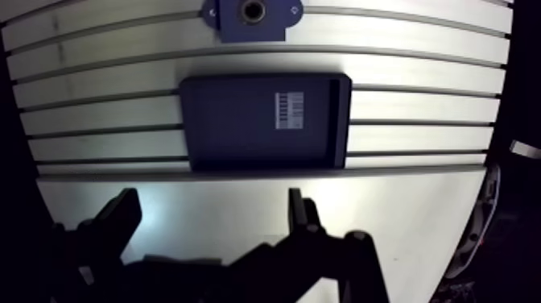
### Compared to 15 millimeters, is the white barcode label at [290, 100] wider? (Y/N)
Y

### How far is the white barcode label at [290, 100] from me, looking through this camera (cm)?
That's 39.1 centimeters.

